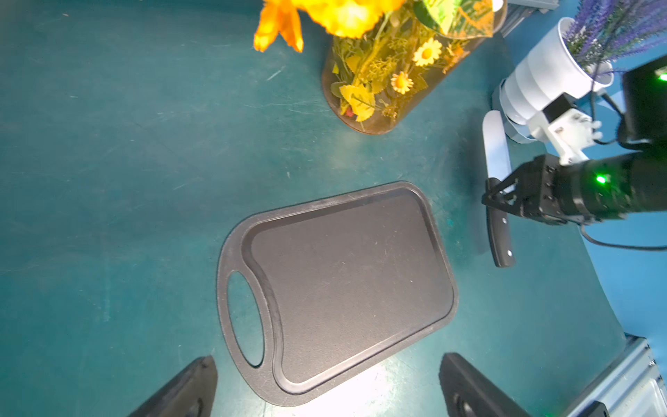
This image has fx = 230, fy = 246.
* **proximity winner pixel (427,382) vs pixel (302,395):** Pixel (302,395)
* **pixel (423,336) depth estimate:** 31.5 centimetres
* **estimated depth of pixel (371,13):** 12.5 centimetres
* **pixel (302,395)–pixel (606,15) distance:** 60.4 centimetres
* **range to pixel (181,76):** 27.8 centimetres
* **range to pixel (272,193):** 28.6 centimetres
* **depth of pixel (606,15):** 32.0 centimetres
